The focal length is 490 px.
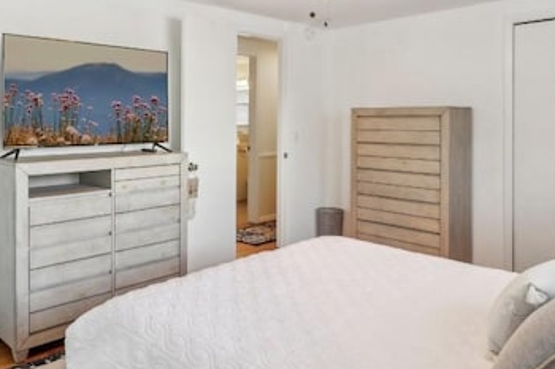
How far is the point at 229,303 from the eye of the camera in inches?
77.8

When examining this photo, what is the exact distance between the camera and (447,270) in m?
2.49

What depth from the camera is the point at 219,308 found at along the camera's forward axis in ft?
6.28

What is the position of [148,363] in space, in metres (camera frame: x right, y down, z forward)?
(-0.43, 0.58, 1.64)

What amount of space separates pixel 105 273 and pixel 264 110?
11.9ft

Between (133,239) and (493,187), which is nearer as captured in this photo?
(133,239)

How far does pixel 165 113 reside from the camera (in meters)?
3.57

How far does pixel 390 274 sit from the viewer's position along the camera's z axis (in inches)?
93.9

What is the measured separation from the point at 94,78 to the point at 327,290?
6.75 ft

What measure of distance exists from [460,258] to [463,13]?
6.70ft

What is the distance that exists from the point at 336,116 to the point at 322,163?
1.69ft

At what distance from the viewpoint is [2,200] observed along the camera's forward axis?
105 inches

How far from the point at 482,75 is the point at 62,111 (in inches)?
130

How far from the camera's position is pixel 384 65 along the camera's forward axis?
4683 millimetres

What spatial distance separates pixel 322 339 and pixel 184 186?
2.00 m

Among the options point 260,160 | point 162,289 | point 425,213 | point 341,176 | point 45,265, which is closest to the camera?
point 162,289

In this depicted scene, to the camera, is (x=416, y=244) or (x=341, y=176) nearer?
(x=416, y=244)

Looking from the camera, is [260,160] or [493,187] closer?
[493,187]

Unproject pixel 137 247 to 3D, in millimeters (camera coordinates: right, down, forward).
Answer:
(-921, 406, 3191)

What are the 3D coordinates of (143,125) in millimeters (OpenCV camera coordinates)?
(-972, -426, 3448)

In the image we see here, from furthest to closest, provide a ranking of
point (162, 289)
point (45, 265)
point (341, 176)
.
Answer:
point (341, 176) → point (45, 265) → point (162, 289)

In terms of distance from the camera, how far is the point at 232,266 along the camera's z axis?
242 cm

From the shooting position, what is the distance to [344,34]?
494cm
